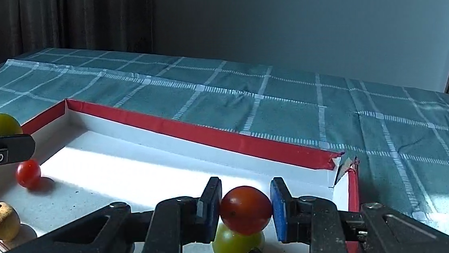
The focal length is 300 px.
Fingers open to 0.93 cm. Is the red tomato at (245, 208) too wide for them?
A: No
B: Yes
B
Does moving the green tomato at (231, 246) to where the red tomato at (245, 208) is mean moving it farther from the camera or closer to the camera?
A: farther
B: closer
B
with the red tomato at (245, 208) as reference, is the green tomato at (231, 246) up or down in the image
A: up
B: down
B
